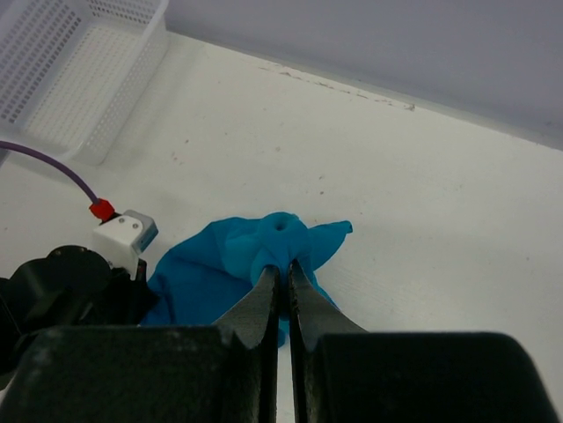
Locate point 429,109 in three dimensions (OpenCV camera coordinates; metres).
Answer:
(0.242, -0.184, 0.590)

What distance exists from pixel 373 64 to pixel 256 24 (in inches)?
8.43

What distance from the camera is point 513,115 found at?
562 mm

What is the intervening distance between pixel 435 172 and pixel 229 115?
14.35 inches

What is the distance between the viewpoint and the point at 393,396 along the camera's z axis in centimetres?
3.0

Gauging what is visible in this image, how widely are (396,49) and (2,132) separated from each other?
67.5 cm

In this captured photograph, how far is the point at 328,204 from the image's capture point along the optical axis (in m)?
0.56

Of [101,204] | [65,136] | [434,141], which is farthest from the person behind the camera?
[65,136]

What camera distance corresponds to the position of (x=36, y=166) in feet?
2.04

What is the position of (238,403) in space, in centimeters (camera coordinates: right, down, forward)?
(-0.6, 2.3, 4.2)

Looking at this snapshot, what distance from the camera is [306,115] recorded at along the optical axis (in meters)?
0.60

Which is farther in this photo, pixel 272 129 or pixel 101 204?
pixel 272 129

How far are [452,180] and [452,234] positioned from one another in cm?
9.0

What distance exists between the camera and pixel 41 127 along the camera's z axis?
63.6cm

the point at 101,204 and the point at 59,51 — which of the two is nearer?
the point at 101,204

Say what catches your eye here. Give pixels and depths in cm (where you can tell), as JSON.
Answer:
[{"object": "basket", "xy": [69, 79], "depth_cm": 66.0}, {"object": "t-shirt", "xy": [220, 264]}]

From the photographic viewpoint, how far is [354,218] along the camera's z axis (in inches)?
21.58

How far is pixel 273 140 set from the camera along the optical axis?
0.60 metres
